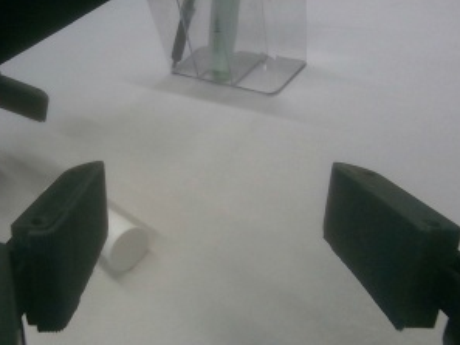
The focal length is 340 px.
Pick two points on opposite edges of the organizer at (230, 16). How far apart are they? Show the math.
Real size ≈ 13.2 cm
Edges: (160, 34), (305, 34)
Size in the image = 305 - 160 = 145 px
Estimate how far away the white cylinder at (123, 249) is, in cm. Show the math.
Real size ≈ 2.9 cm
Edges: (120, 270), (129, 222)
Size in the image = √((129 - 120)² + (270 - 222)²) = 49 px
Depth = focal length · real size / size in the image = 340 · 2.9 / 49 = 20.1 cm
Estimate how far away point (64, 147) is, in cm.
30.5
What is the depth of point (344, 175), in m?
0.088
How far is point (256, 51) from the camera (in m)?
0.261
